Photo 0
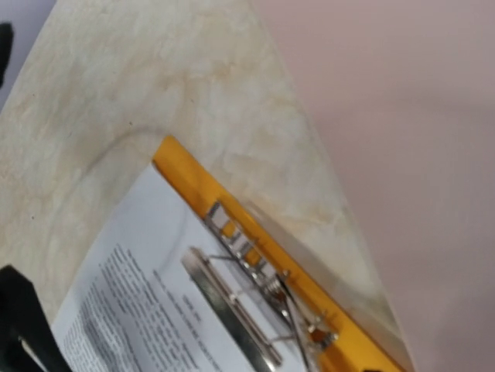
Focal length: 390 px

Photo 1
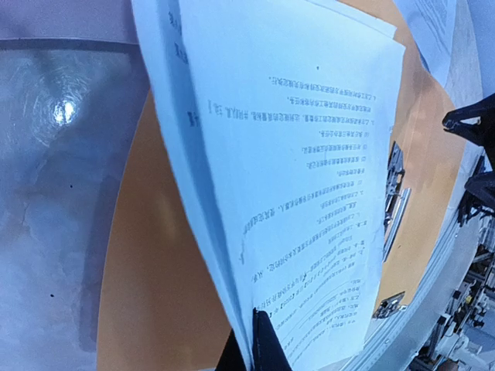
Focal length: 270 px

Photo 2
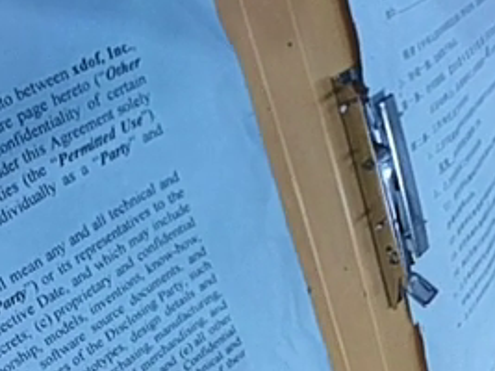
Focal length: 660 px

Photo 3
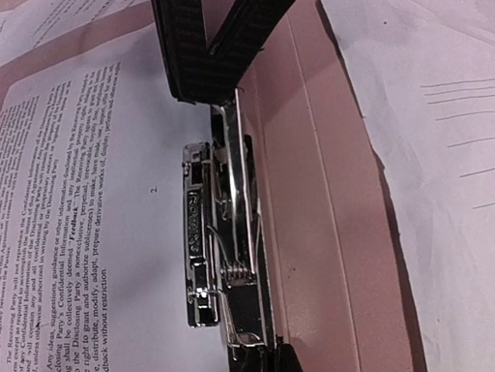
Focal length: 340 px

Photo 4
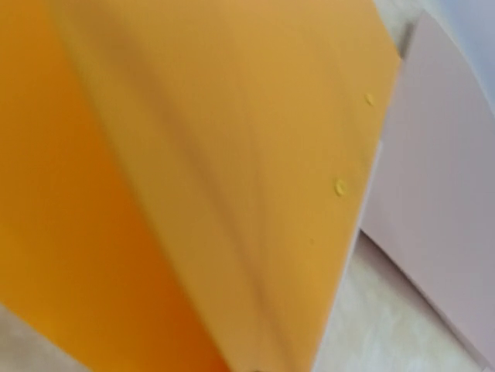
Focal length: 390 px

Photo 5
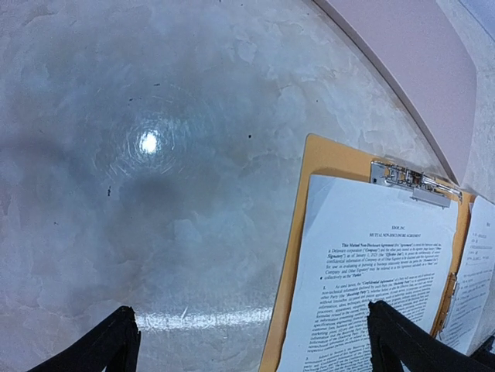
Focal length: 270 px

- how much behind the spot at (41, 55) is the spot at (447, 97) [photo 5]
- Depth-wise, the spot at (447, 97) exceeds the spot at (41, 55) by 4.8 inches.
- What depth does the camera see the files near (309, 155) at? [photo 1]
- The picture puts the files near (309, 155) at a depth of 5.9 inches.
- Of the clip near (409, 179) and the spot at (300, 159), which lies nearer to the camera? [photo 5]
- Between the clip near (409, 179) and the spot at (300, 159), the one more in the foreground is the spot at (300, 159).
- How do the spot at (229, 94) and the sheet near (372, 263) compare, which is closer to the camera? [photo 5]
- Comparing the spot at (229, 94) and the sheet near (372, 263), the smaller distance from the camera belongs to the spot at (229, 94).
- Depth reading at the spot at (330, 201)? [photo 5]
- The distance from the camera to the spot at (330, 201) is 8.1 inches.
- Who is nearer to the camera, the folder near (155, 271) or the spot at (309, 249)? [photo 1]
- Of the folder near (155, 271) and the spot at (309, 249), the camera is closer to the folder near (155, 271).
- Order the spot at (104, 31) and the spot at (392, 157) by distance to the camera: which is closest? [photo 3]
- Looking at the spot at (104, 31) and the spot at (392, 157), what sits nearer the lens is the spot at (392, 157).
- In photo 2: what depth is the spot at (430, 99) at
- The depth of the spot at (430, 99) is 10.1 inches.
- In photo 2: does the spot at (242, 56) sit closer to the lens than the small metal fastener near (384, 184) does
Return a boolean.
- true
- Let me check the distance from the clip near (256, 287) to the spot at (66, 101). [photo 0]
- The distance separating the clip near (256, 287) and the spot at (66, 101) is roughly 12.0 inches.
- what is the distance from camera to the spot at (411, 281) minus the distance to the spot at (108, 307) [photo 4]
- From the viewpoint, the spot at (411, 281) is farther than the spot at (108, 307) by approximately 4.7 inches.
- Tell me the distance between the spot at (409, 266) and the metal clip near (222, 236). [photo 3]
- Taking depth into account, the spot at (409, 266) and the metal clip near (222, 236) are 2.4 inches apart.
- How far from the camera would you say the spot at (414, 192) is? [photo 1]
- The spot at (414, 192) sits 10.8 inches from the camera.
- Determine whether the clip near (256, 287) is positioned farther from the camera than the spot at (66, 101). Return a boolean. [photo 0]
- false
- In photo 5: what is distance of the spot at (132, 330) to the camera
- Looking through the camera, the spot at (132, 330) is about 3.6 inches away.
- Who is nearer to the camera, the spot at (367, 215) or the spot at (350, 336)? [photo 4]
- When the spot at (367, 215) and the spot at (350, 336) are compared by distance to the camera, the closer is the spot at (350, 336).
